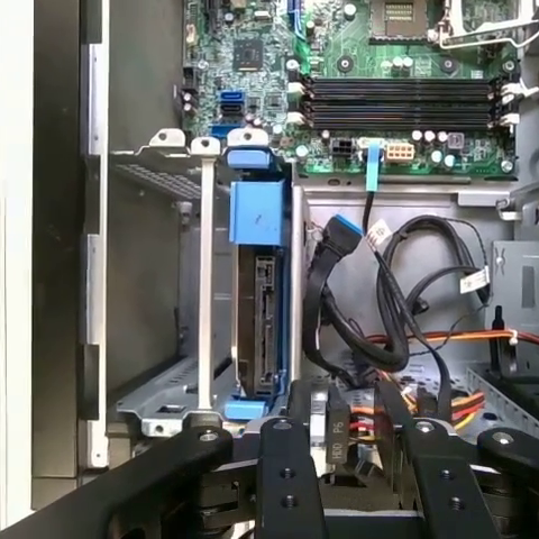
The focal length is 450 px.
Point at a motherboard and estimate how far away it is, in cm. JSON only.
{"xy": [340, 78], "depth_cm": 32.2}
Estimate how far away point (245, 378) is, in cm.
19.3
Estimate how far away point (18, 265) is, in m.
0.353
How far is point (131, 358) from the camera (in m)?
0.236
